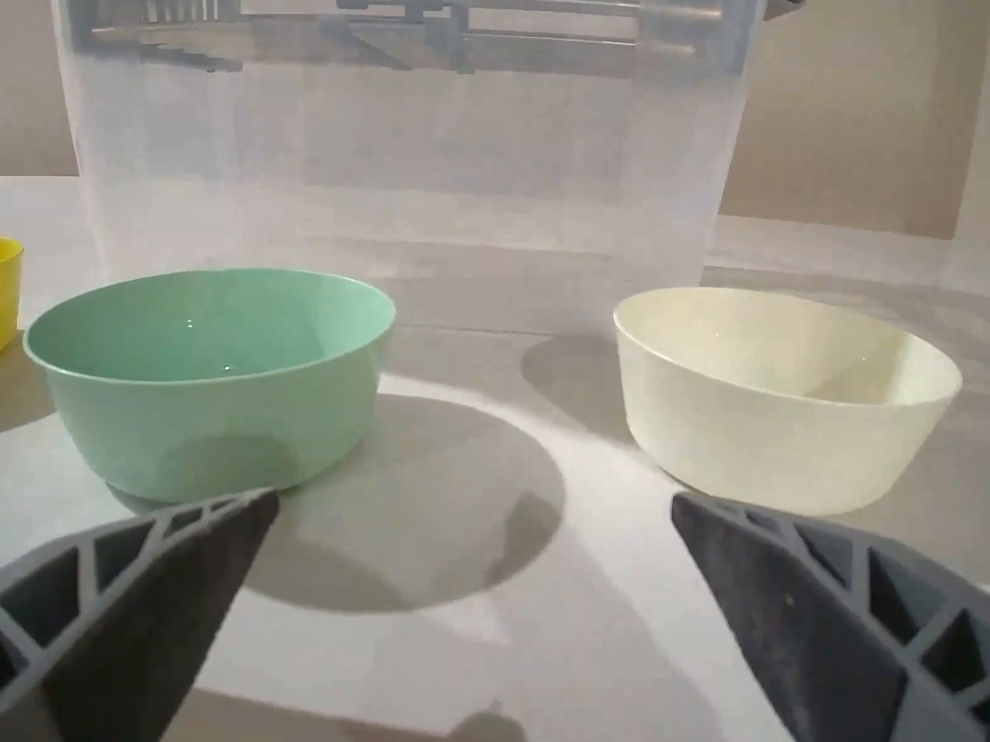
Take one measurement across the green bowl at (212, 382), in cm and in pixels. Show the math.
Physical size ≈ 9.1 cm
Edges: (54, 402), (379, 360)
Apparent size = sqrt((379 - 54)^2 + (402 - 360)^2) = 328 px
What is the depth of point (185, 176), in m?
0.30
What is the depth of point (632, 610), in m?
0.15
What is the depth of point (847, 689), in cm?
6.5
